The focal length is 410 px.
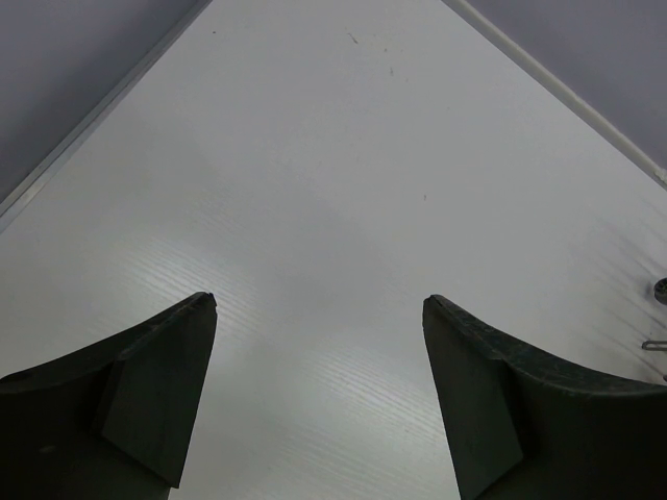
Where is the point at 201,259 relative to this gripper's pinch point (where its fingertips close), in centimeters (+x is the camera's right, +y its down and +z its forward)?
(-10.6, -1.3, 18.7)

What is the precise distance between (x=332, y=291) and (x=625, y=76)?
0.469m

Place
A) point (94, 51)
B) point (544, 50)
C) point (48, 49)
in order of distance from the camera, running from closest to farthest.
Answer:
point (48, 49), point (94, 51), point (544, 50)

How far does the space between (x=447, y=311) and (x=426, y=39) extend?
1.456 ft

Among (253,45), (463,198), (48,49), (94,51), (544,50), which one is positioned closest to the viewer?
(48,49)

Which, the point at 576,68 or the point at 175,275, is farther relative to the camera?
the point at 576,68

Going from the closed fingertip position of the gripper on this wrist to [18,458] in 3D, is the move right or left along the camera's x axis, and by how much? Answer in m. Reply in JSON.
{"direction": "left", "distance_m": 0.041}

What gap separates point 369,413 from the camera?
35.8cm

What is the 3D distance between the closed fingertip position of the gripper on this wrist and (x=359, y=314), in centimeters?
22.8

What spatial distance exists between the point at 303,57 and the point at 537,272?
341mm

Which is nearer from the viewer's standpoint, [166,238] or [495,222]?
[166,238]

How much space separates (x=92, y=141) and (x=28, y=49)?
2.98 inches

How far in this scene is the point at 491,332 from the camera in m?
0.103

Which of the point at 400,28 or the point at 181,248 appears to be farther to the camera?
the point at 400,28

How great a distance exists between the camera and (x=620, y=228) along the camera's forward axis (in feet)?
1.693

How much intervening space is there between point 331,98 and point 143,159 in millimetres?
190

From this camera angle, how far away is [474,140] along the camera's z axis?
1.517 ft

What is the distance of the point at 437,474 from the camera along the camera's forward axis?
36.7 centimetres

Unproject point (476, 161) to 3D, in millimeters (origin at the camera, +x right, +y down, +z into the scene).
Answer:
(158, -106, 457)

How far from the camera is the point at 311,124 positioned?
39.6cm

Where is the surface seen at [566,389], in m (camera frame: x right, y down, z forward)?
(0.035, 0.020, 0.062)

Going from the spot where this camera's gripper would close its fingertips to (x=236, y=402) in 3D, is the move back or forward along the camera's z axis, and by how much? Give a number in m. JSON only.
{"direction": "forward", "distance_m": 0.173}

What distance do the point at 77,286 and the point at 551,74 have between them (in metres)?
0.599

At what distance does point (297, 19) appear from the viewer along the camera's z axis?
41.5 cm

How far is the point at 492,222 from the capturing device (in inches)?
17.59

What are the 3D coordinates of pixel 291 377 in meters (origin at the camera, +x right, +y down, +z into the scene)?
(-0.038, 0.102, 0.341)

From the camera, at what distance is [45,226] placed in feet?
0.995
